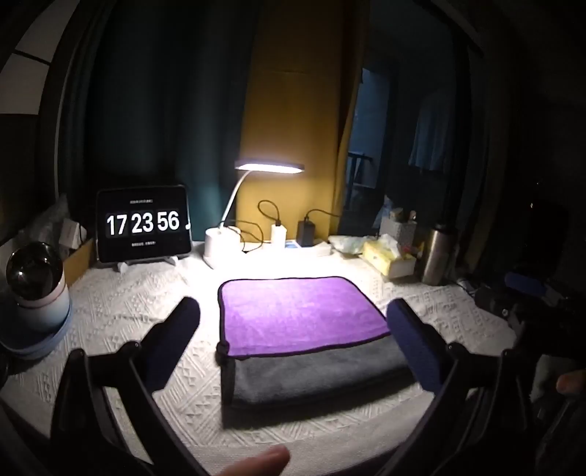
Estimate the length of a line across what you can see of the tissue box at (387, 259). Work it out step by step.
True size ≈ 6.0 cm
Opposite edges: (382, 274), (391, 251)
Size in the image = √((391 − 382)² + (274 − 251)²) = 25 px
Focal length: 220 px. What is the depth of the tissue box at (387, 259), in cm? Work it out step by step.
Depth = focal length × true size / size in the image = 220 × 6.0 / 25 = 52.8 cm
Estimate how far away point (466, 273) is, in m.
0.550
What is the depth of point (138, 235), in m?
0.451
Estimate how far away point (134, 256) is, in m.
0.440
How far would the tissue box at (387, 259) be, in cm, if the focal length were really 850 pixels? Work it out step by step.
Depth = focal length × true size / size in the image = 850 × 6.0 / 25 = 204.0 cm
